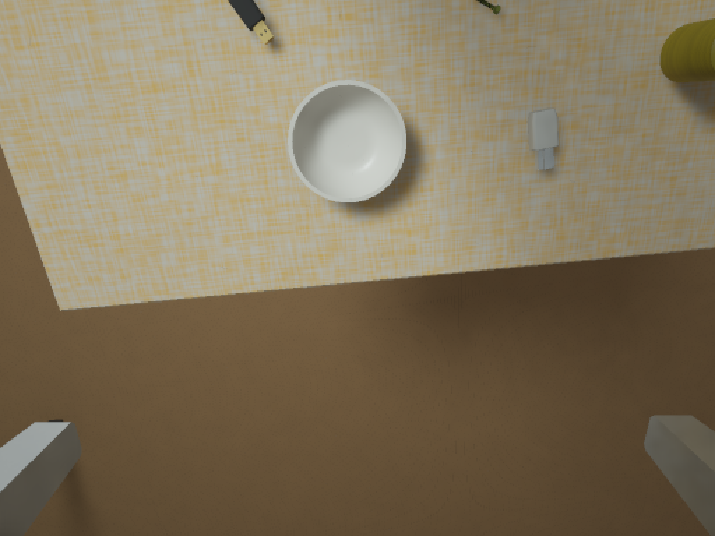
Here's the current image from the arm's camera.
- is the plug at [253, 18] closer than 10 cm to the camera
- no
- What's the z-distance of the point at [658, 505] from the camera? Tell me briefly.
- 176.0 cm or so.
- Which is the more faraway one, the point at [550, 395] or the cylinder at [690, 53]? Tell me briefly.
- The point at [550, 395] is deeper.
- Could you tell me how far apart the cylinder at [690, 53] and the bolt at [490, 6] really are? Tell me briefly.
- 13.2 cm or so.
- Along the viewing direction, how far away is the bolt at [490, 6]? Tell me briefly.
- The bolt at [490, 6] sits about 29.8 cm away.
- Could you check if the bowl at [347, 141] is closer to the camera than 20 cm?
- no
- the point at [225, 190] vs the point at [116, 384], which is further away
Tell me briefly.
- The point at [116, 384] is further.
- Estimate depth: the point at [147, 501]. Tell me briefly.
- 161.8 cm, roughly.
